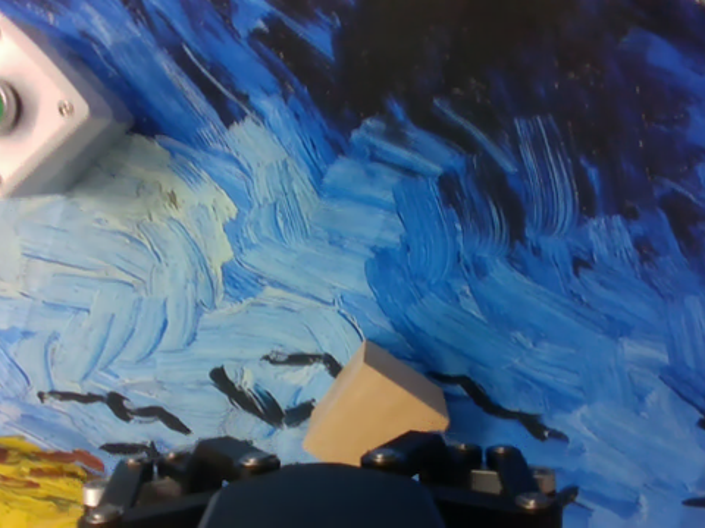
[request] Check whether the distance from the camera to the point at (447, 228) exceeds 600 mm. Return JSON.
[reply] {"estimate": false}
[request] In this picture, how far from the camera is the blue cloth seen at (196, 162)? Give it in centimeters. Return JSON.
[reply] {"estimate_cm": 39.9}
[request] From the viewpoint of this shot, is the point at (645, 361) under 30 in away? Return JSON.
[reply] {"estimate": true}
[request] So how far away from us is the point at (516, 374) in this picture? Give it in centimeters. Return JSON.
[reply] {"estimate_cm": 40.5}
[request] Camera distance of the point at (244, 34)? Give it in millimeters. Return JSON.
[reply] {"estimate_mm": 389}
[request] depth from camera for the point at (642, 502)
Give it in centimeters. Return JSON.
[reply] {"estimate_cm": 41.1}
